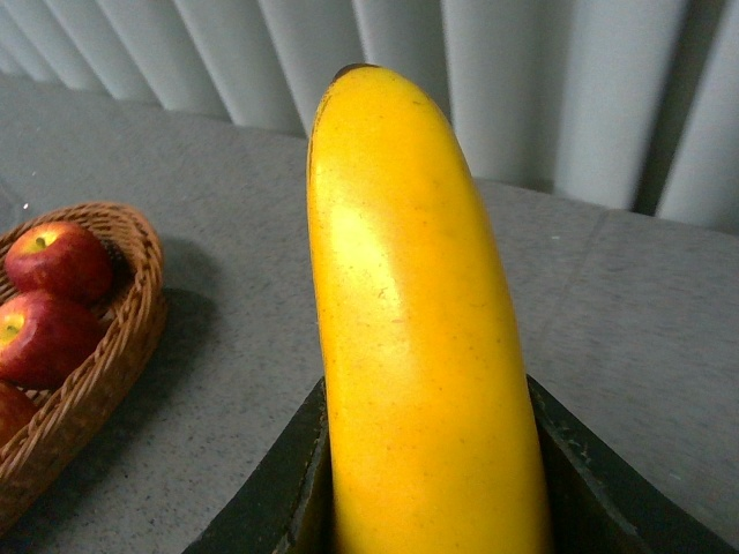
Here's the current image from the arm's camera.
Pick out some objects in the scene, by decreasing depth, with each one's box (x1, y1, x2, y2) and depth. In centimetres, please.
- red apple: [5, 222, 113, 305]; 36.5 cm
- red apple: [0, 291, 104, 390]; 32.0 cm
- red apple: [0, 381, 37, 448]; 30.0 cm
- brown wicker basket: [0, 203, 166, 534]; 27.9 cm

